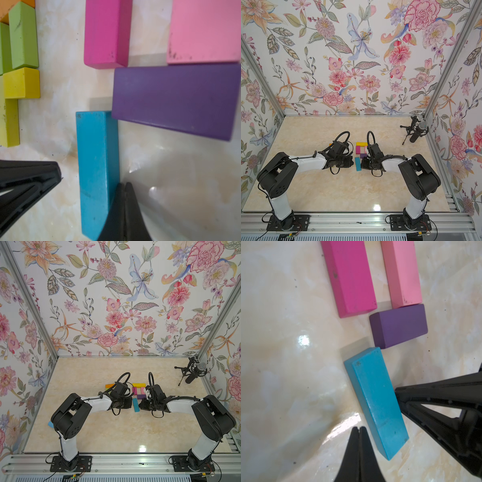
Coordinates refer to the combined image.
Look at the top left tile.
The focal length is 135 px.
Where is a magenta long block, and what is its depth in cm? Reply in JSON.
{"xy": [105, 31], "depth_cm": 8.5}
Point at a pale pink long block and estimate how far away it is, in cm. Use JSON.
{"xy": [207, 31], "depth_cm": 5.7}
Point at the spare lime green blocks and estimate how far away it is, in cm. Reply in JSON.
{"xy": [23, 35], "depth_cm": 14.1}
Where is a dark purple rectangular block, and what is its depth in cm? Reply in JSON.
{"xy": [176, 100], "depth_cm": 6.5}
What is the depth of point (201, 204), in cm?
7.5
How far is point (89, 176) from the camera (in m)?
0.095
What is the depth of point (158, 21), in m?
0.083
